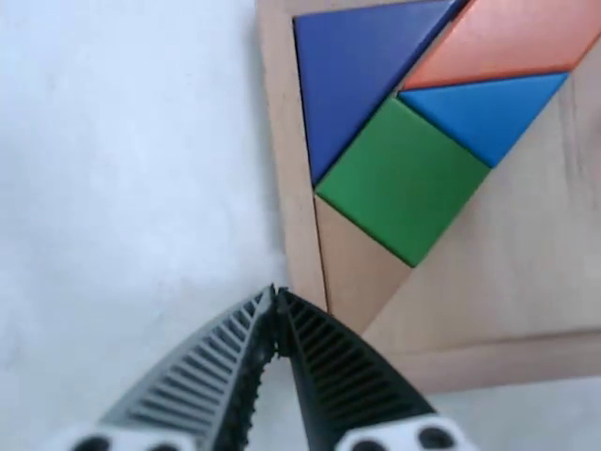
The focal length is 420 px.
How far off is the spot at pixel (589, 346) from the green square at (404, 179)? Straight line: 7.3 cm.
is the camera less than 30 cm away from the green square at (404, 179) yes
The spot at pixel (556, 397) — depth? Its depth is about 12.5 cm.
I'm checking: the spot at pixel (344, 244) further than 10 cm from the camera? yes
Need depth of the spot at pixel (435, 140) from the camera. I'd estimate 12.4 cm.
